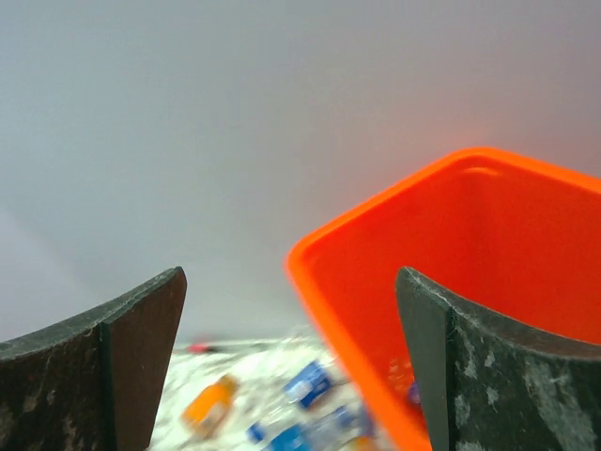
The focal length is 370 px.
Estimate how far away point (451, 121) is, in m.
0.465
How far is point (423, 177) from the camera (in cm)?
45.7
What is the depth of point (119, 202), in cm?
67.9
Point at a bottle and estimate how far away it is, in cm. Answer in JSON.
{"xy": [208, 411], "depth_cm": 69.6}
